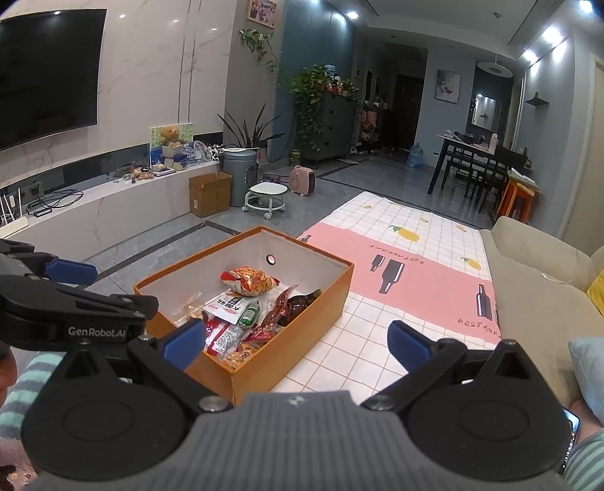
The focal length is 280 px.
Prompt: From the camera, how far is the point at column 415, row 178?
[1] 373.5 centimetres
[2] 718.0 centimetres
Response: 1

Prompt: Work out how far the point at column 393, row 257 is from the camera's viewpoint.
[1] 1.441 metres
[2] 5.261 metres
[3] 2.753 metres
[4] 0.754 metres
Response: 4

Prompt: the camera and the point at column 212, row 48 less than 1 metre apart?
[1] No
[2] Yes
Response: 1

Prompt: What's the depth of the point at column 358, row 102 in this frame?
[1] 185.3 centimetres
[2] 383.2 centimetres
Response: 2

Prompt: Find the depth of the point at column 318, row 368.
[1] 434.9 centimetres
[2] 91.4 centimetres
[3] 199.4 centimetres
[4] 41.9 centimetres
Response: 4

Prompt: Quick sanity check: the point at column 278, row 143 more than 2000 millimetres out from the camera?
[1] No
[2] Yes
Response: 2

